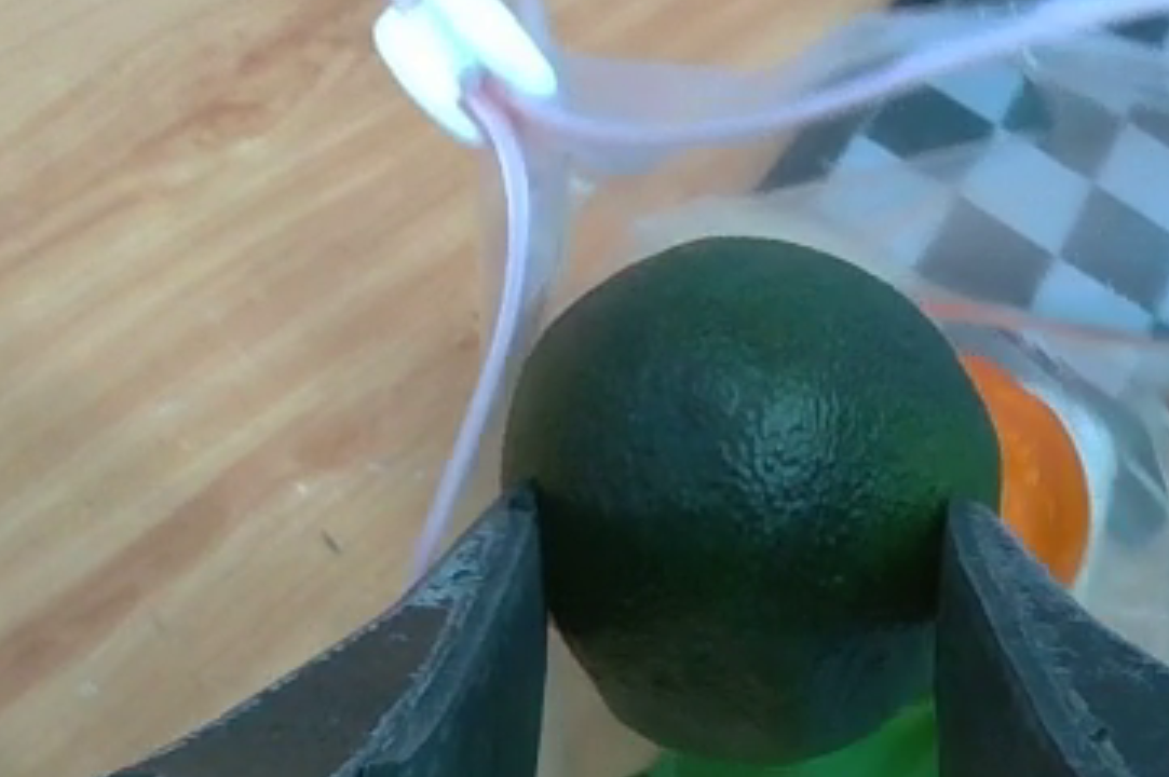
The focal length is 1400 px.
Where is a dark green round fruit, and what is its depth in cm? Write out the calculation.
Pixel: (752, 435)
Opposite edges: (642, 260), (875, 727)
Size in the image = √((875 − 642)² + (727 − 260)²) = 522 px
Physical size ≈ 5.4 cm
Depth = focal length × physical size / size in the image = 1400 × 5.4 / 522 = 14.5 cm
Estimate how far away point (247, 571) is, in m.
0.344
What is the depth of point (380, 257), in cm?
40.0
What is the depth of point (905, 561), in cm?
13.8
